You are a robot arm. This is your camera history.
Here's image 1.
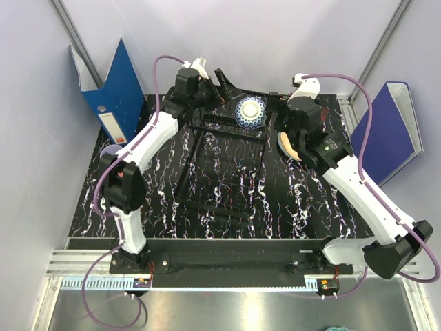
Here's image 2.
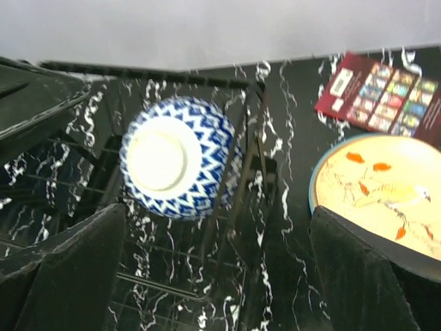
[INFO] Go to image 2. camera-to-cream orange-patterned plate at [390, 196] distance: 47 cm.
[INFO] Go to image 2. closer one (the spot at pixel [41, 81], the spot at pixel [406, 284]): The spot at pixel [406, 284].
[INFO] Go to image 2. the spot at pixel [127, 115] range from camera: 65 cm.
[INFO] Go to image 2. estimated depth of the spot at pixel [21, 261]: 8 cm.
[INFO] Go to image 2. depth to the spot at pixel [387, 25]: 57 cm.
